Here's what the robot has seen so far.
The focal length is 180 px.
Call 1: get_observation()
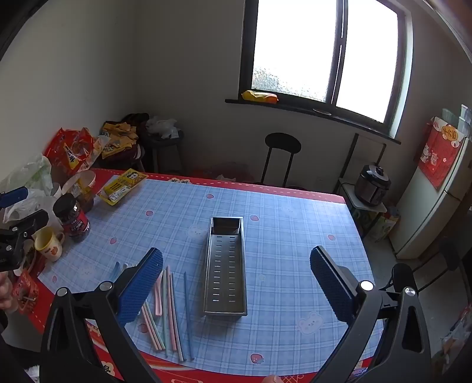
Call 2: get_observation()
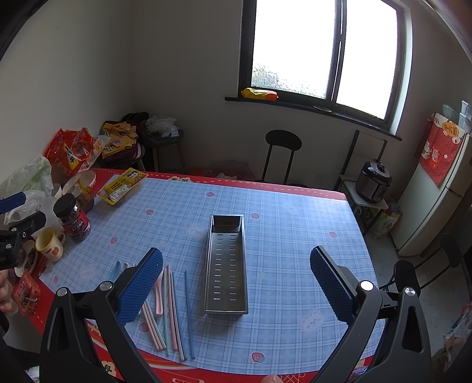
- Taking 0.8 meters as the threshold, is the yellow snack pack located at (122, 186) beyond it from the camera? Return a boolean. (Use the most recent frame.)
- False
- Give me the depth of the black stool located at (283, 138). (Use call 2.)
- 1.126 meters.
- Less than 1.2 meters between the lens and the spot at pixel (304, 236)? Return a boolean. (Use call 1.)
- True
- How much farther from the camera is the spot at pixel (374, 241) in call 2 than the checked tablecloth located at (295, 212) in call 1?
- 0.732 meters.
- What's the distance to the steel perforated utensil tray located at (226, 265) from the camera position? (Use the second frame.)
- 0.444 meters.
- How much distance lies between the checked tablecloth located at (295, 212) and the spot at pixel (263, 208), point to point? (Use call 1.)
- 0.115 meters.
